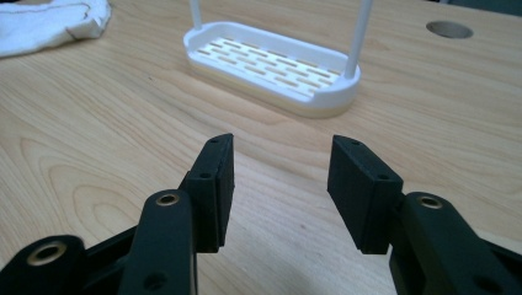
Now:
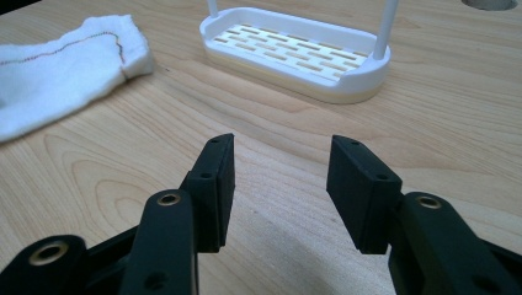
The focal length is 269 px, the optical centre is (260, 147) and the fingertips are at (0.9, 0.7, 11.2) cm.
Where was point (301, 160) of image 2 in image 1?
[275, 170]
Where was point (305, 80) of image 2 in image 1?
[283, 95]
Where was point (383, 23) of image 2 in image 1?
[354, 43]
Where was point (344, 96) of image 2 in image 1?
[317, 111]
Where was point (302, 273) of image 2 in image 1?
[271, 276]
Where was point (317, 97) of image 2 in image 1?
[292, 111]
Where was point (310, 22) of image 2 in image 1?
[290, 40]
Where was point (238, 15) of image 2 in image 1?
[221, 29]
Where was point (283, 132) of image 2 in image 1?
[260, 143]
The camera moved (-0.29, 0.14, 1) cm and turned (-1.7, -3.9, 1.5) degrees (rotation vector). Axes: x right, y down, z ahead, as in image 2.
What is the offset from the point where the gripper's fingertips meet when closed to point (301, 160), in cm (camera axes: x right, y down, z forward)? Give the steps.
In image 1: (275, 170)
Lens distortion: small
With the camera's turn undone = (275, 170) rotated by (1.7, 3.9, -1.5) degrees = (294, 161)
Parallax in x = 294 - 301 = -7 px, too small to triangulate
Depth by eye ≈ 16.2 cm
Right of the camera = (x - centre x) * depth / focal length = (301 - 260) * 16.2 / 269 = 2.5 cm
Down from the camera = (y - centre y) * depth / focal length = (160 - 147) * 16.2 / 269 = 0.8 cm
Offset = (right, down, depth) - fingertips = (2.5, 0.8, 16.2) - (0.9, 0.7, 11.2) = (1.6, 0.1, 5.0) cm
Is that point where the fingertips would close? no
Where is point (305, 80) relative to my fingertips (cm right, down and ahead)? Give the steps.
In image 1: (283, 95)
Lens distortion: small
With the camera's turn undone = (283, 95) rotated by (1.7, 3.9, -1.5) degrees = (300, 85)
Parallax in x = 300 - 305 = -5 px, too small to triangulate
Depth by eye ≈ 19.4 cm
Right of the camera = (x - centre x) * depth / focal length = (305 - 260) * 19.4 / 269 = 3.2 cm
Down from the camera = (y - centre y) * depth / focal length = (80 - 147) * 19.4 / 269 = -4.8 cm
Offset = (right, down, depth) - fingertips = (3.2, -4.8, 19.4) - (0.9, 0.7, 11.2) = (2.3, -5.5, 8.2) cm
Is that point where the fingertips would close? no
